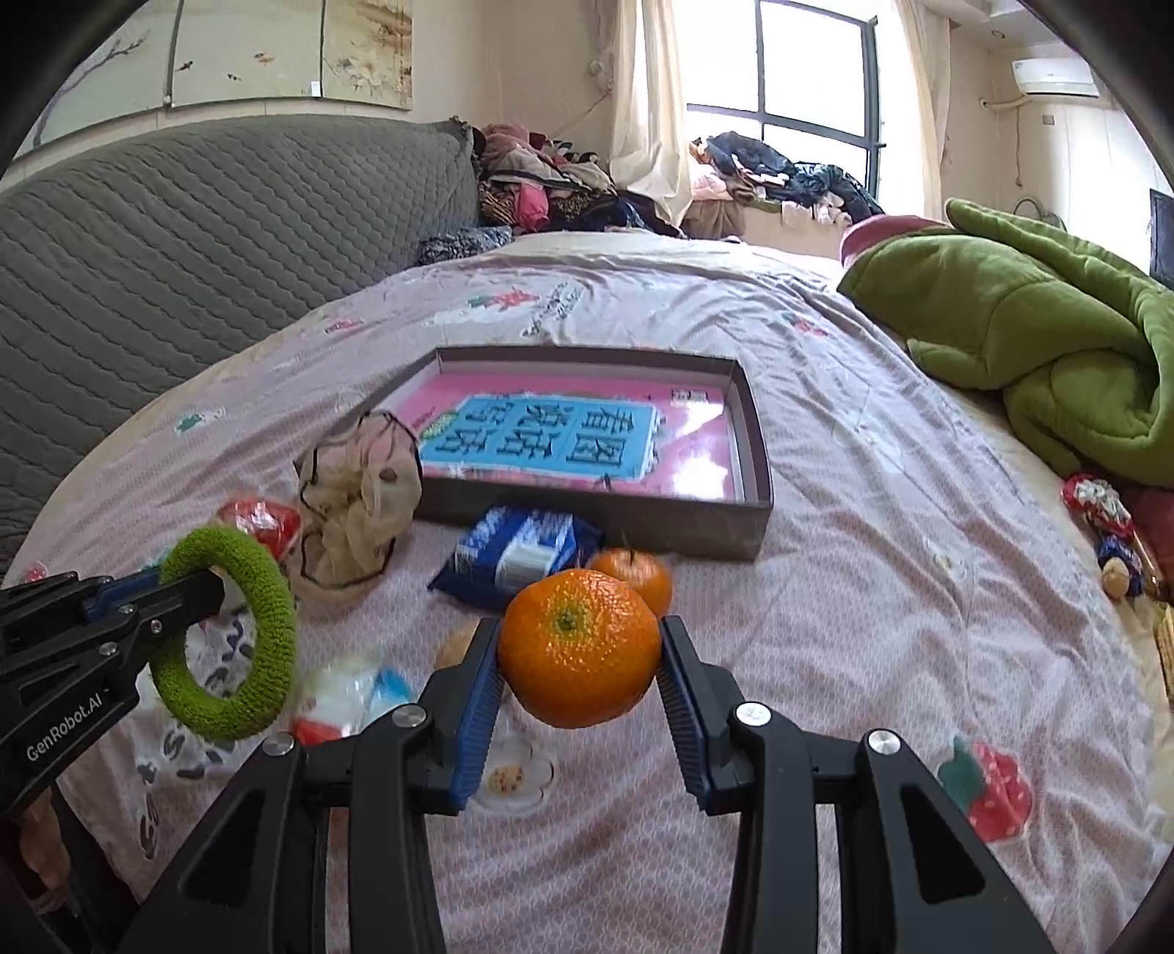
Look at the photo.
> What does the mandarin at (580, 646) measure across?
3.8 centimetres
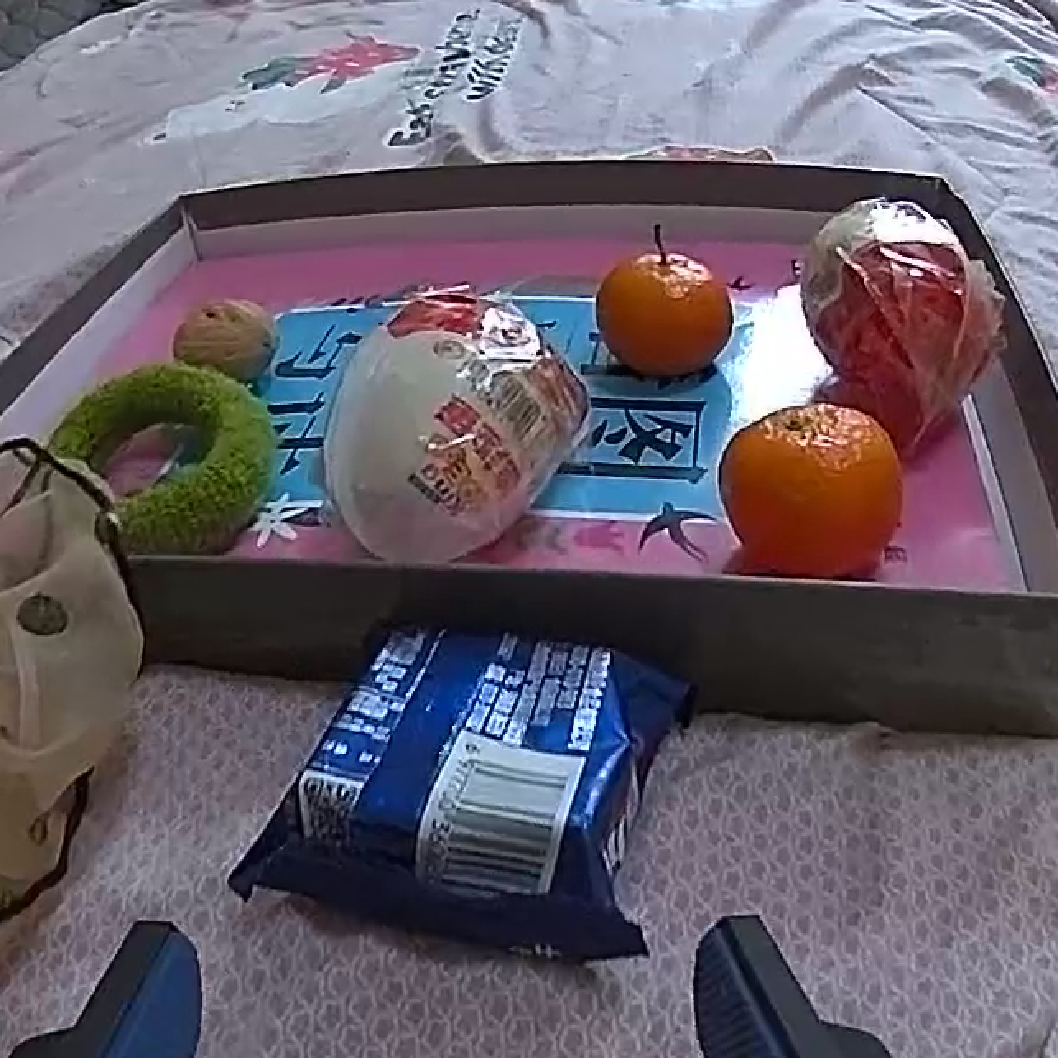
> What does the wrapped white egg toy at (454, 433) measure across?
5.0 centimetres
